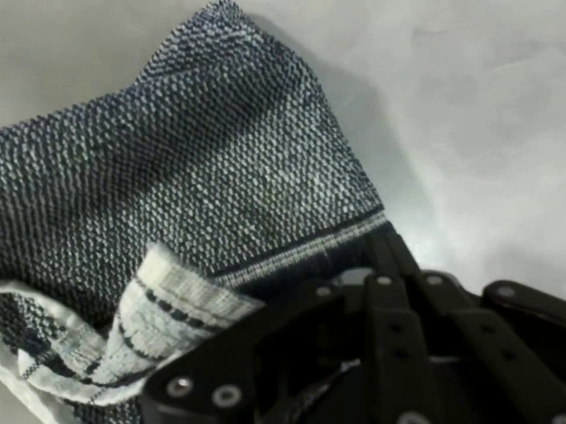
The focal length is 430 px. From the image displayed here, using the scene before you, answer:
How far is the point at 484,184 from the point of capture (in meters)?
0.246

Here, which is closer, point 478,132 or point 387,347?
point 387,347

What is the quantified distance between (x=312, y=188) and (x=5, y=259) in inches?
4.92

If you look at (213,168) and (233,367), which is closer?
(233,367)

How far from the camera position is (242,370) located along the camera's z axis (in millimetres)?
91

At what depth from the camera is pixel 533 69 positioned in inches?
9.50

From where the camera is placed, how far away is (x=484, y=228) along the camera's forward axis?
0.814ft

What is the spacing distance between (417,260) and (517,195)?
0.231ft

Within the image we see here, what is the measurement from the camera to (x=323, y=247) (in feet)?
0.602

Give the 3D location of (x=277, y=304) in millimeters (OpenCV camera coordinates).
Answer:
(-1, 24, 114)

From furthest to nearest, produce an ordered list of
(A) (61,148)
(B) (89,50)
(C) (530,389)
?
(B) (89,50) → (A) (61,148) → (C) (530,389)

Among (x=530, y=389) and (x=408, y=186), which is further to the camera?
(x=408, y=186)

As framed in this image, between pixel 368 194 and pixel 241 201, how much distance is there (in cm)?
5.5

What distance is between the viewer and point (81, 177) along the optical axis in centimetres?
17.4

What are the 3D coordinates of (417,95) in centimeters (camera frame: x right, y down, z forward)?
(7.6, -6.6, 24.0)

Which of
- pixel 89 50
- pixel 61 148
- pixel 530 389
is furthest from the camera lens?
pixel 89 50

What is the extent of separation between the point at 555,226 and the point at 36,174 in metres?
0.268

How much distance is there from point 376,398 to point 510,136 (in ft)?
0.720

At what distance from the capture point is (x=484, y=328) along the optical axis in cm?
9.5

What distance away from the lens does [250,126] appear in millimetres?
187

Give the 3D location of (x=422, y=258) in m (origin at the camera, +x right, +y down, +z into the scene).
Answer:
(0.081, 0.027, 0.248)

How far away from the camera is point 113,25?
0.762 ft

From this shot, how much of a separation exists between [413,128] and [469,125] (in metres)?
0.033
